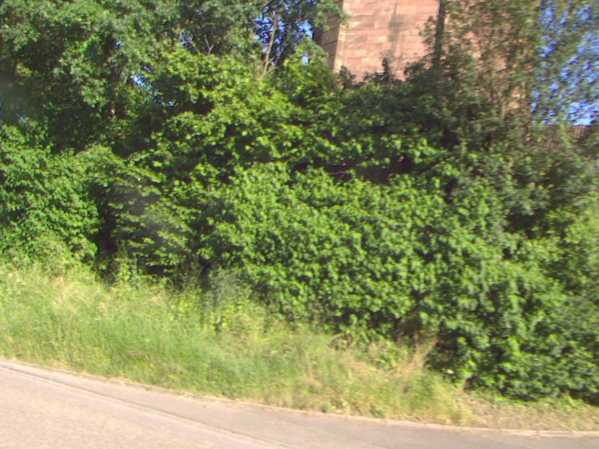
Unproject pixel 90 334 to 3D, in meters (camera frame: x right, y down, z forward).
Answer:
(-3.20, 1.63, 10.32)

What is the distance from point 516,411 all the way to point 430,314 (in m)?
1.74

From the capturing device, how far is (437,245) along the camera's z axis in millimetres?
9914

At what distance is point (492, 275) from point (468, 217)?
876 millimetres

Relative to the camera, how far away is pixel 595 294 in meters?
10.0

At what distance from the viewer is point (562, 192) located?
9.66 m

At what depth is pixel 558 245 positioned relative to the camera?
34.3ft

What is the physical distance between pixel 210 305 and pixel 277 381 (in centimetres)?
237

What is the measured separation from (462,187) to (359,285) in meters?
2.08

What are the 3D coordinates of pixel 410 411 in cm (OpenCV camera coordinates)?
(147, 236, 875)

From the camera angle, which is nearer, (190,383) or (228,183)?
(190,383)

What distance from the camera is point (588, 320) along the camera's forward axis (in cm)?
921

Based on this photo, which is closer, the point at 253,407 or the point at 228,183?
the point at 253,407

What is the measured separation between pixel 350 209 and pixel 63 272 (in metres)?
7.94

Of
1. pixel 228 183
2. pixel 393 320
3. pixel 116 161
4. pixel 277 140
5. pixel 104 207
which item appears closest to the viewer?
pixel 393 320

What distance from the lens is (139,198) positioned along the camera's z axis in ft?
49.8

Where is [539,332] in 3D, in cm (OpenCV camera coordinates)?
(336, 146, 940)

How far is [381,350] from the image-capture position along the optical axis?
33.7ft

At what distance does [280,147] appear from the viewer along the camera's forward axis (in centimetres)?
1261

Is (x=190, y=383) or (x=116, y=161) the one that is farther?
(x=116, y=161)

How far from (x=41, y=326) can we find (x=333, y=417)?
515 cm

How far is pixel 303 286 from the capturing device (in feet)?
36.2

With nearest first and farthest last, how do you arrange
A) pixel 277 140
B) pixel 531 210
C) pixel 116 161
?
pixel 531 210, pixel 277 140, pixel 116 161
